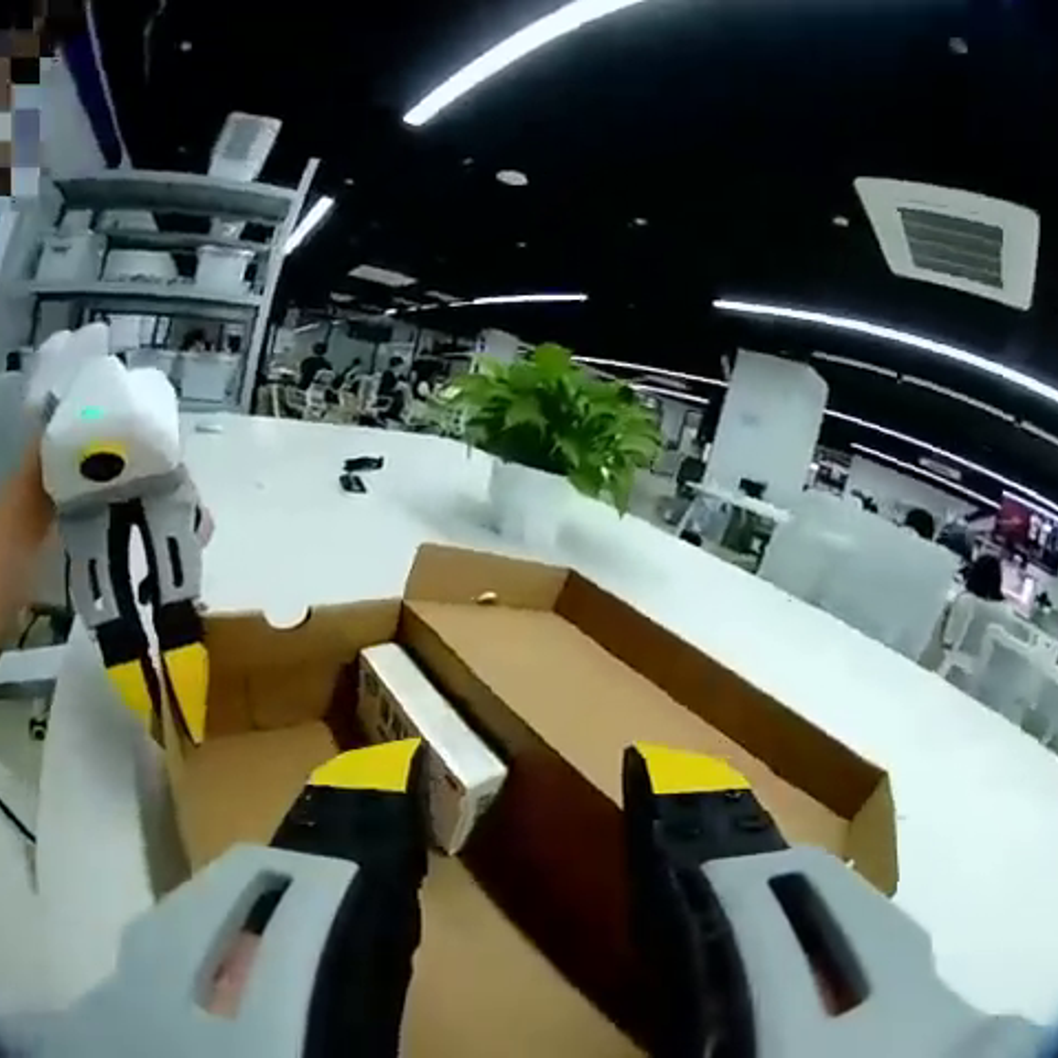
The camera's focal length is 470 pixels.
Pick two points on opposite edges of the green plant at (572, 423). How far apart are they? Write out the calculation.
True size ≈ 33.9 cm
Edge pixels: (470, 373), (648, 461)
Size in pixels = √((648 - 470)² + (461 - 373)²) = 199 px
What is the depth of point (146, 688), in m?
0.157
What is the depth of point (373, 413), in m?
5.120
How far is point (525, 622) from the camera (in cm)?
33.7
